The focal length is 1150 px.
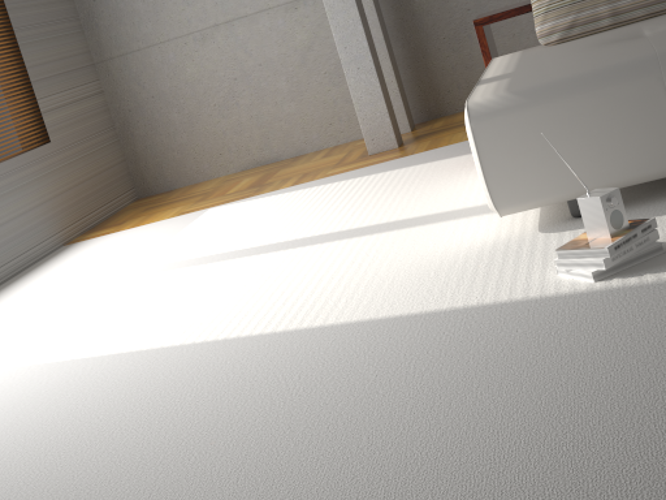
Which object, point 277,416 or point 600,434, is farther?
point 277,416

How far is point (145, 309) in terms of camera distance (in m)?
4.89

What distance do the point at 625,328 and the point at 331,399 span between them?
782 mm

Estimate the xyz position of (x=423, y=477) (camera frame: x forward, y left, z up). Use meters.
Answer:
(2.48, -0.19, -0.48)

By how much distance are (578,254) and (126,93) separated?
5.72 m

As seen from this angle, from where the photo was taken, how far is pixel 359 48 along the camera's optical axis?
23.6 ft

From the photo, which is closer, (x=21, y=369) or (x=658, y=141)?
(x=658, y=141)

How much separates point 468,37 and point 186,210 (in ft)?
7.61

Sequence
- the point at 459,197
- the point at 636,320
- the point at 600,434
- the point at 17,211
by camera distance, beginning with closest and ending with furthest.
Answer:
the point at 600,434 < the point at 636,320 < the point at 459,197 < the point at 17,211

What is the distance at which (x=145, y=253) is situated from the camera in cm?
627

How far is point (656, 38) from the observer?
4.34 metres

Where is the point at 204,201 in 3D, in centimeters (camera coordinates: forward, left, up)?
(759, 85, 32)

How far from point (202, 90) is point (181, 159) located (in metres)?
0.56

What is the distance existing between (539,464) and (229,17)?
637 centimetres

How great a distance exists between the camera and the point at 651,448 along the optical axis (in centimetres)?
232

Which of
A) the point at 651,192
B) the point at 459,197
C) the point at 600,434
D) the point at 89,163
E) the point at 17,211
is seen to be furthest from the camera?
the point at 89,163

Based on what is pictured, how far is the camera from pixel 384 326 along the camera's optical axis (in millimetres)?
3630

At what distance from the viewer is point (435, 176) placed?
19.5 feet

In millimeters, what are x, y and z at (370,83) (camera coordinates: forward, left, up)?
(7241, -233, 1048)

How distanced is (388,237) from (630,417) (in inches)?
95.9

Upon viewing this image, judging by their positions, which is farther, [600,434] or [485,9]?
[485,9]

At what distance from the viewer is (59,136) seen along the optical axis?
25.5ft

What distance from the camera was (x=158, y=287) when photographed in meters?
5.26
